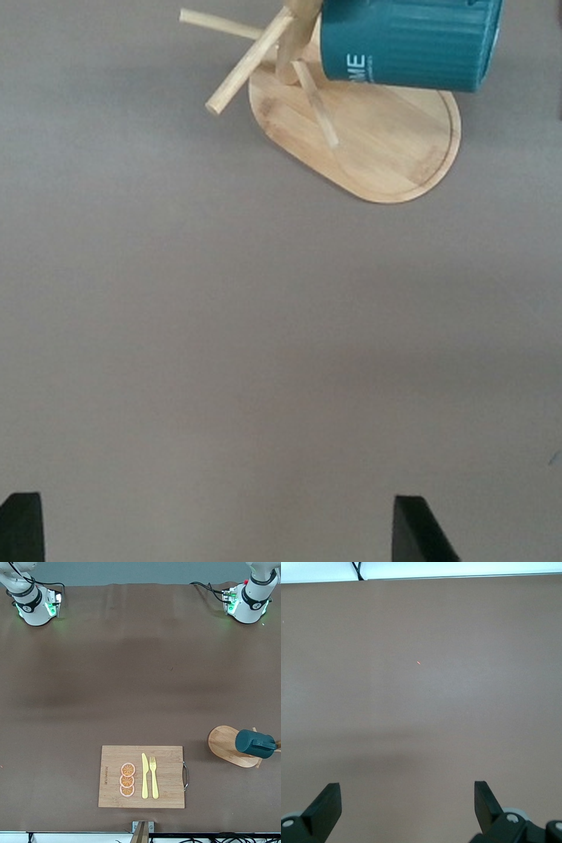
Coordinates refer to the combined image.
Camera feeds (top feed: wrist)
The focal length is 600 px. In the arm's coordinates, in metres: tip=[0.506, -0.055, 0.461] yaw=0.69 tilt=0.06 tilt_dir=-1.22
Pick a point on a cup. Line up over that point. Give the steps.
Cup: pixel (410, 17)
Spot straight below the gripper: (253, 301)
Offset right in the image ≈ 0.099 m
Offset up in the image ≈ 0.196 m
Image right, in the arm's axes = (cos(yaw), sin(yaw)) = (cos(0.69), sin(0.69)) = (0.771, 0.637)
Image up, in the arm's axes = (-sin(yaw), cos(yaw)) = (-0.637, 0.771)
Move = offset right × image right + offset up × image up = 0.099 × (0.771, 0.637) + 0.196 × (-0.637, 0.771) = (-0.049, 0.214) m
Target = tip + move = (0.506, -0.055) + (-0.049, 0.214) = (0.457, 0.159) m
Distance to move = √((-0.049)² + 0.214²) = 0.220 m
Lined up before moving (within 0.02 m)? 0.220 ≥ 0.02, so no
